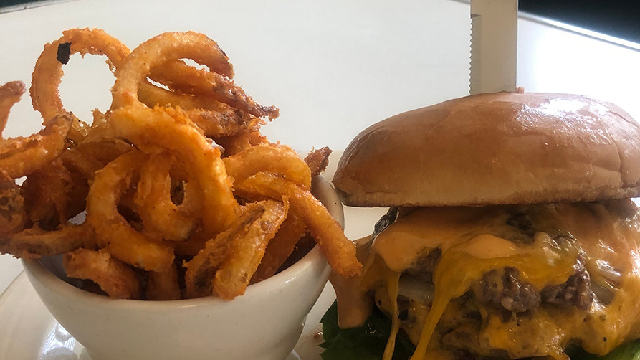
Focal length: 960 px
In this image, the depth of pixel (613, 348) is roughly 333 mm.
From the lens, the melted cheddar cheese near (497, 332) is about 324 mm away.
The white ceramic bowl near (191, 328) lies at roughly 300 mm from the camera.
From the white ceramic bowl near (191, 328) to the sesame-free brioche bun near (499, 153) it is 118 mm.
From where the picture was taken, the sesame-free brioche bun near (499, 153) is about 324 mm away.
